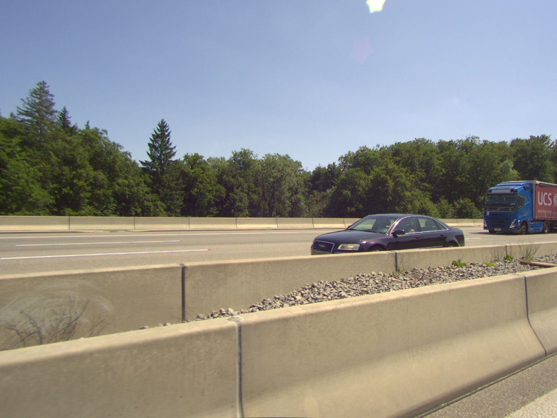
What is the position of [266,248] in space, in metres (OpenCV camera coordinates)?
(-0.46, 1.39, 12.40)

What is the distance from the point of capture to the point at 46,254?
32.0 feet

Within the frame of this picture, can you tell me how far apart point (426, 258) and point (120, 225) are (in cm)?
1950

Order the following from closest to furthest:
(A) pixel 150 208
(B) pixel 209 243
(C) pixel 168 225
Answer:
1. (B) pixel 209 243
2. (C) pixel 168 225
3. (A) pixel 150 208

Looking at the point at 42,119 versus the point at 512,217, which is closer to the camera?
the point at 512,217

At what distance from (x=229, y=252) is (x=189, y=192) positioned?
6726 centimetres

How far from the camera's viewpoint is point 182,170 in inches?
2868

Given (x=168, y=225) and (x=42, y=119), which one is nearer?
(x=168, y=225)

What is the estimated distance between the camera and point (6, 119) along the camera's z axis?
5013 centimetres

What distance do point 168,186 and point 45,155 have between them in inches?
860

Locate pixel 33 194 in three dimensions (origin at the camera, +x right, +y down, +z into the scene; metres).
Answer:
(-29.36, -1.68, 40.97)

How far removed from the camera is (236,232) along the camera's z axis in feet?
63.5

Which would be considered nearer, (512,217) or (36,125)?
(512,217)

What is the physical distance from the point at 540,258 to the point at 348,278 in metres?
5.06

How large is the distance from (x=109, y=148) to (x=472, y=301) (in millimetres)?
56917

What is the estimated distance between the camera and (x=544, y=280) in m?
4.12

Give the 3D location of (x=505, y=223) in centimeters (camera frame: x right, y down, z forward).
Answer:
(1806, 110, 2728)

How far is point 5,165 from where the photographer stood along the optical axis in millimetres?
50435

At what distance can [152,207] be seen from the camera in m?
64.4

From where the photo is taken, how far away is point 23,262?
8410 millimetres

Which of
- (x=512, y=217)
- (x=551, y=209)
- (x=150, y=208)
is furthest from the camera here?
(x=150, y=208)

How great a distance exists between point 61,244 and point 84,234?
4366 mm

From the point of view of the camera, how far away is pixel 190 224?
23422mm
